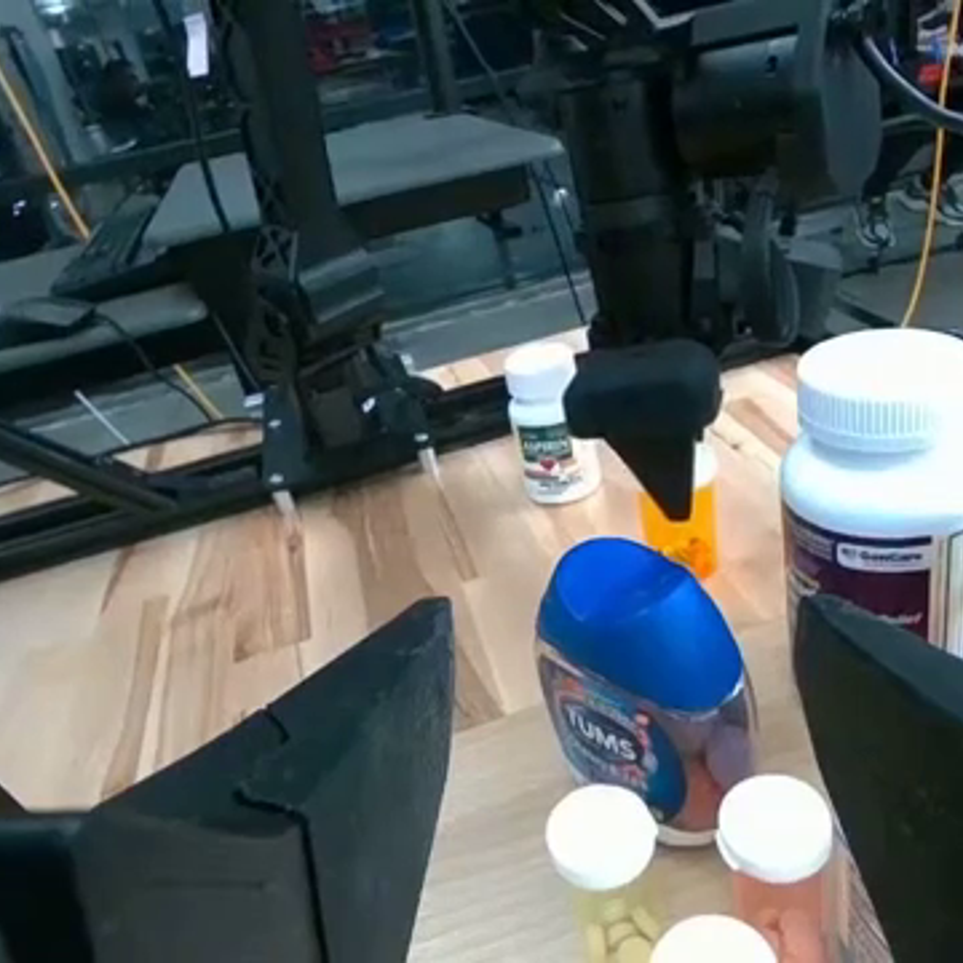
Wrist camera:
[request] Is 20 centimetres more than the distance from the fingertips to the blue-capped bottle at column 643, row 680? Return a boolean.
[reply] True
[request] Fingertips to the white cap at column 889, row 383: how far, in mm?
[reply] 159 millimetres
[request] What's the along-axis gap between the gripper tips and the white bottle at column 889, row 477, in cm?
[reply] 13.2 centimetres
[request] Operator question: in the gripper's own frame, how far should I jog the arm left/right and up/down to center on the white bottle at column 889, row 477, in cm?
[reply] 8.2 centimetres right / 2.7 centimetres down
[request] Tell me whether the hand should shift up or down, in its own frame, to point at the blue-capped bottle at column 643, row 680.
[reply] Down
